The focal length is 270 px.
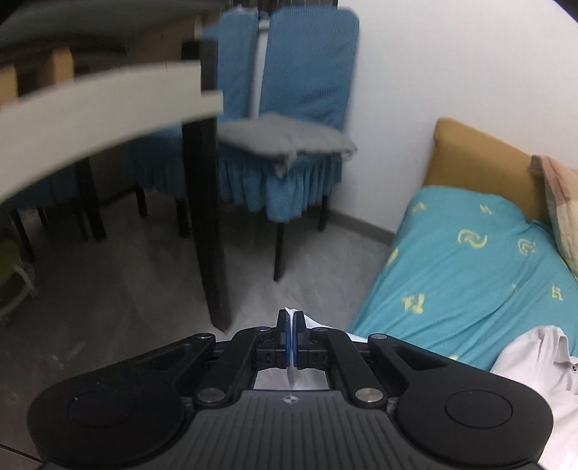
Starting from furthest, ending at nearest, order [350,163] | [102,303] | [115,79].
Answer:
[350,163]
[102,303]
[115,79]

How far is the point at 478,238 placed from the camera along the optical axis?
17.07 inches

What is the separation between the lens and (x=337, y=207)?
1.14 meters

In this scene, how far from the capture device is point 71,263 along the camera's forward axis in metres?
0.85

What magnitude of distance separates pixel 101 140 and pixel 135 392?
0.31 m

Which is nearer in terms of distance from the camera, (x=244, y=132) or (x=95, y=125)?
(x=95, y=125)

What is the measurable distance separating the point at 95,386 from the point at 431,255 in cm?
44.1

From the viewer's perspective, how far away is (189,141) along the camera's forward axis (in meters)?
0.41

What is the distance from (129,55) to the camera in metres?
0.25

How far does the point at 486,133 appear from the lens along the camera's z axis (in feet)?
2.09

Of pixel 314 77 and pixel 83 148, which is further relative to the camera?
pixel 314 77

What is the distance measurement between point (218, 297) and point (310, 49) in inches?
35.52

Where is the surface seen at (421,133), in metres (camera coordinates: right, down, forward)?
(0.454, -0.411, 0.794)

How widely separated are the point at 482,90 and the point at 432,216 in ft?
1.84

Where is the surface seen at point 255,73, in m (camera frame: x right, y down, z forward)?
(-0.158, -0.776, 0.977)

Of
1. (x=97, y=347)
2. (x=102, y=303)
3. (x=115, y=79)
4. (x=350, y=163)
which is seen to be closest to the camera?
(x=115, y=79)

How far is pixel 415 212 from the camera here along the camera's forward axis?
0.56 m

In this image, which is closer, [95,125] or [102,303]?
[95,125]

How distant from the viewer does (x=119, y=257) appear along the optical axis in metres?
0.93

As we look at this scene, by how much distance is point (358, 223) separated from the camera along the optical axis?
3.677 ft

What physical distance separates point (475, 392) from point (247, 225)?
112.4cm

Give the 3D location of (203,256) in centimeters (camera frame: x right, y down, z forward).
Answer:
(-19.8, 0.9, 58.5)

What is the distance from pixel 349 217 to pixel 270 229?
1.115ft
